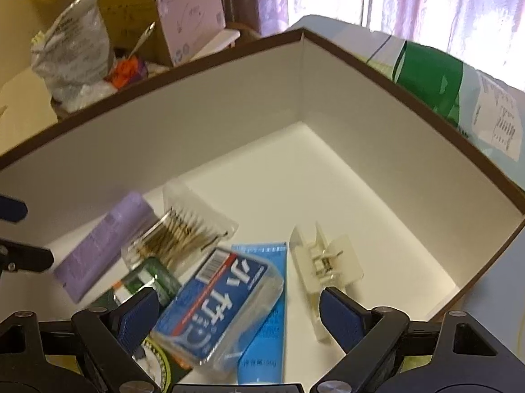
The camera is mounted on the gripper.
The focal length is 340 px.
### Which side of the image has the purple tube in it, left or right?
left

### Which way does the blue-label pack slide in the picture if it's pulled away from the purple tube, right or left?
right

